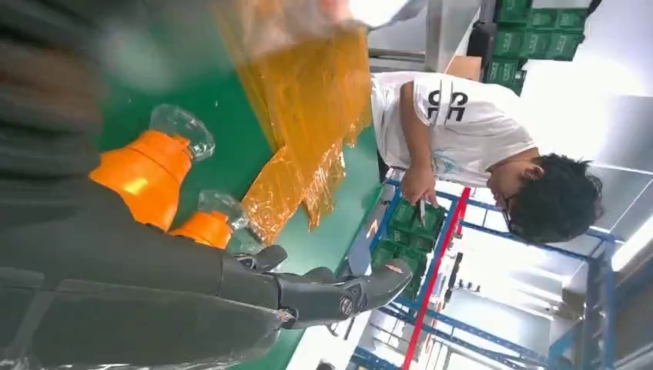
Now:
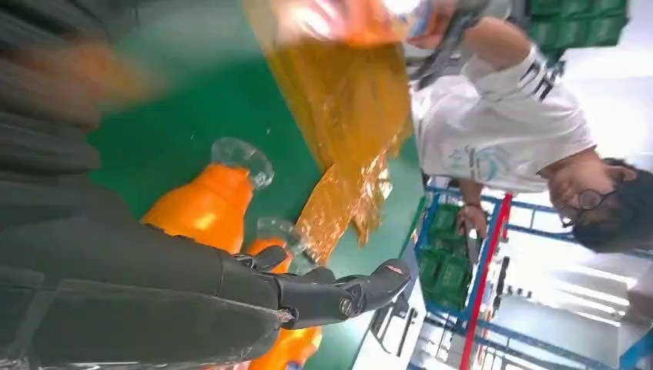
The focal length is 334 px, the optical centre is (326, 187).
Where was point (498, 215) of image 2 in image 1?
[454, 212]
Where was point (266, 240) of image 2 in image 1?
[207, 213]
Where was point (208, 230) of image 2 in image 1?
[139, 195]
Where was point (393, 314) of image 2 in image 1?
hidden
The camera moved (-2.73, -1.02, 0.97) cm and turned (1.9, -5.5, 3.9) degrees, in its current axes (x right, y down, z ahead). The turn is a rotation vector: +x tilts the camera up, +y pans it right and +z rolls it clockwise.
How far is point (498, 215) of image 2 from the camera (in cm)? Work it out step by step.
Match in image 1: (454, 212)
Lens distortion: small
Without the rotation = (454, 212) rotated by (-1.9, 5.5, -3.9) degrees = (495, 214)
Disparity in x = 495 - 498 = -3 px, too small to triangulate
Depth ~ 290.7 cm
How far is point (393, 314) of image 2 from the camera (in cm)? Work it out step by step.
Match in image 1: hidden, so can't triangulate
Depth ~ 93.3 cm
